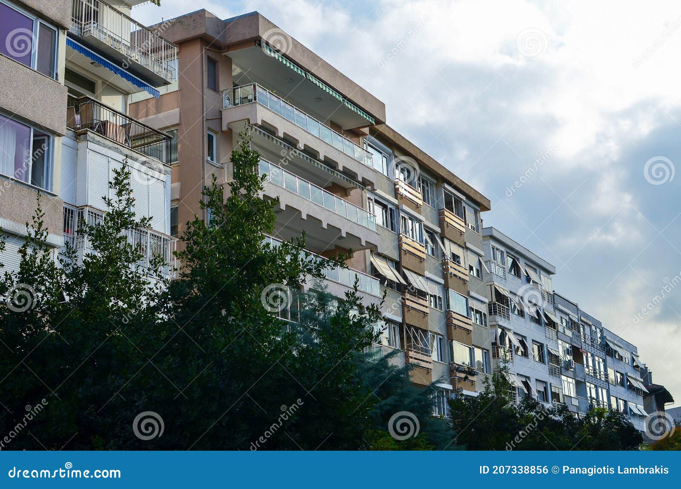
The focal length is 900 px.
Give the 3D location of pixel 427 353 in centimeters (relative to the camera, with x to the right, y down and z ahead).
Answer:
(355, 445, 3662)

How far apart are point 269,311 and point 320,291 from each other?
13.0 m

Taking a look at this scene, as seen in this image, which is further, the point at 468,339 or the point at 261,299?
the point at 468,339

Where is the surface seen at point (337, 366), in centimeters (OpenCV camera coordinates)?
(-4, 173, 1277)

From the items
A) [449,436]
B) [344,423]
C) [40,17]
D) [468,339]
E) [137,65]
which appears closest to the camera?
[344,423]

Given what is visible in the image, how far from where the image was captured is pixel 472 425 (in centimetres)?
3080

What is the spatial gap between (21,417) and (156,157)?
14.1 m

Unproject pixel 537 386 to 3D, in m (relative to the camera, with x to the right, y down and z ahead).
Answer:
(11.17, 8.08, 51.16)

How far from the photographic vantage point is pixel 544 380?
52188mm

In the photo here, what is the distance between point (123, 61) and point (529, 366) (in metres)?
33.5

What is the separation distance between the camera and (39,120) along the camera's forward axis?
1739 centimetres

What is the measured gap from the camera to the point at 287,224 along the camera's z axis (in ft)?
95.5

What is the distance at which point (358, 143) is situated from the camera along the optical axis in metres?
35.5

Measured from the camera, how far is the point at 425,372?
35.7m

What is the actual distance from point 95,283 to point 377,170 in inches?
936

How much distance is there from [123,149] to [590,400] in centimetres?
5102

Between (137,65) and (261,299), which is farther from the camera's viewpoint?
(137,65)

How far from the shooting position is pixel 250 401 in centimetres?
1234

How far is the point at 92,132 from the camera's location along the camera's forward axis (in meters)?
20.2

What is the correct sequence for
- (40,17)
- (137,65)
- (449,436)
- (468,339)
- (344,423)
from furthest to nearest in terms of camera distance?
1. (468,339)
2. (449,436)
3. (137,65)
4. (40,17)
5. (344,423)

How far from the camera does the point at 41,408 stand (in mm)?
12281

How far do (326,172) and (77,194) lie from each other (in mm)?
13407

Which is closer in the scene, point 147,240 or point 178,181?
point 147,240
